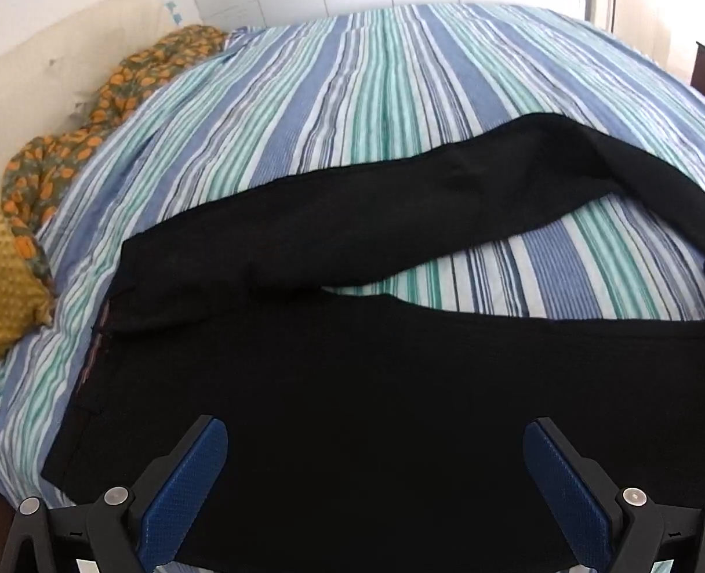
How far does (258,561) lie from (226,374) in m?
0.153

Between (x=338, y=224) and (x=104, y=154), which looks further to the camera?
(x=104, y=154)

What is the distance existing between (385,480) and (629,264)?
0.298 m

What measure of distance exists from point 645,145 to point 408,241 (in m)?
0.416

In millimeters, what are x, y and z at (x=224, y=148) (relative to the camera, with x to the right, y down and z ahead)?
(-213, -232, 541)

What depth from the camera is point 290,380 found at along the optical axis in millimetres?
268

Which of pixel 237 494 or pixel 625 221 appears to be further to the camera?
pixel 625 221

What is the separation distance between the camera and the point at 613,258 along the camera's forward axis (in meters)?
0.280

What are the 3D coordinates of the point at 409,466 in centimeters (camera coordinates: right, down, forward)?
(3.6, 11.6, 20.9)

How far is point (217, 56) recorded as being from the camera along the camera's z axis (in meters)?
0.964

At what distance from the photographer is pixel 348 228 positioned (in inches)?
13.76

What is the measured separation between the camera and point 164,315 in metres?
0.328

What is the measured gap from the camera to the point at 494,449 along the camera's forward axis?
20.5 centimetres

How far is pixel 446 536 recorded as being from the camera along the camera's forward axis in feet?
0.557

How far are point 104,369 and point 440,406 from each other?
34.4cm

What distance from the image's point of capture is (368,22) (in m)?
1.040

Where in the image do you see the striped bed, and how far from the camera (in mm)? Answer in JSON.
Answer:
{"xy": [389, 78], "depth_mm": 612}

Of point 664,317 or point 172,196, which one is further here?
point 172,196
